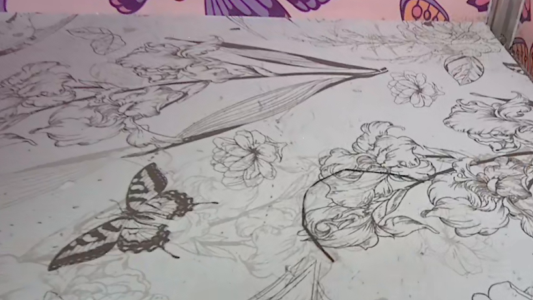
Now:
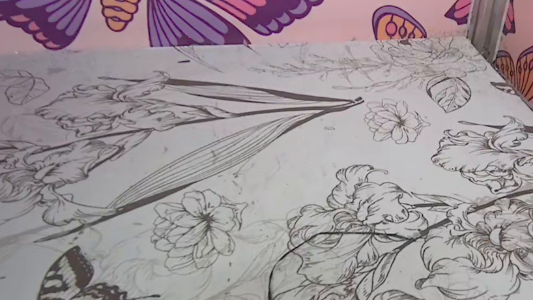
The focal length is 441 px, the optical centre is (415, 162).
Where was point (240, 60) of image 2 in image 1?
[282, 31]
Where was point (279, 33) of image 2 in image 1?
[317, 10]
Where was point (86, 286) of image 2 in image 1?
[162, 191]
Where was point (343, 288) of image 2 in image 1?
[361, 211]
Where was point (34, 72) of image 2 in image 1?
[113, 30]
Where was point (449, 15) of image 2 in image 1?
[471, 2]
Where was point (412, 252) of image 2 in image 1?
[420, 190]
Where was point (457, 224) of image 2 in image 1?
[460, 172]
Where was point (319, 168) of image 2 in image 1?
[347, 121]
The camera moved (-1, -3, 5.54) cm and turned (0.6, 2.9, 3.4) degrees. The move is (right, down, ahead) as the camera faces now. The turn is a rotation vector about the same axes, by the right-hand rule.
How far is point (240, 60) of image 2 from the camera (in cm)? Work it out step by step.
Match in image 1: (282, 31)
Lens distortion: small, but non-square pixels can throw off triangulation
Estimated depth ≈ 43.9 cm
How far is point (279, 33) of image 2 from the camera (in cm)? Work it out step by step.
Match in image 1: (317, 10)
Lens distortion: small, but non-square pixels can throw off triangulation
Estimated depth ≈ 51.1 cm
